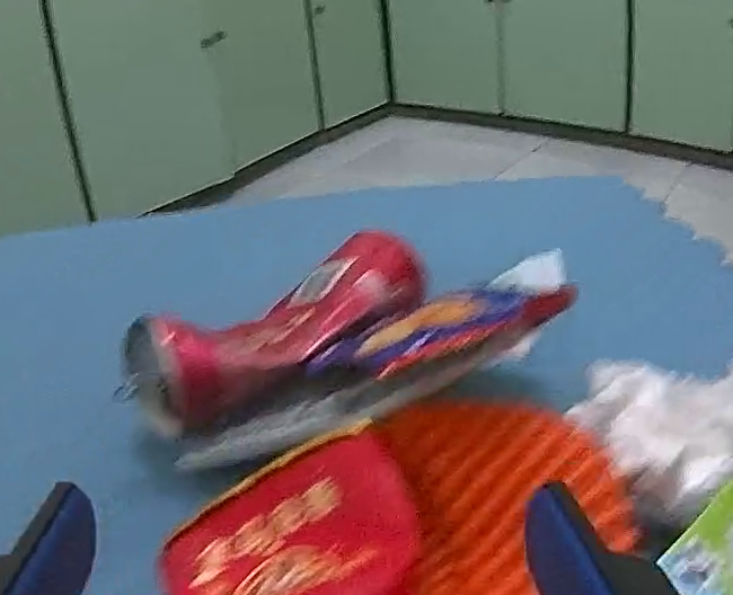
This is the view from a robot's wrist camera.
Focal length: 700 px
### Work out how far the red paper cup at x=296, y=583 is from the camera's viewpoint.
Maybe 0.182 m.

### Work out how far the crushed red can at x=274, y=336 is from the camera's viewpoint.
Maybe 0.296 m.

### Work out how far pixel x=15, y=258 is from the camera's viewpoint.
Maybe 0.495 m.

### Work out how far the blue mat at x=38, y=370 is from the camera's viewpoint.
Maybe 0.361 m.

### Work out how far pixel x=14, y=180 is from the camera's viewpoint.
Maybe 1.463 m.

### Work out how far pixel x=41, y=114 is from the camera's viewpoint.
Maybe 1.475 m.

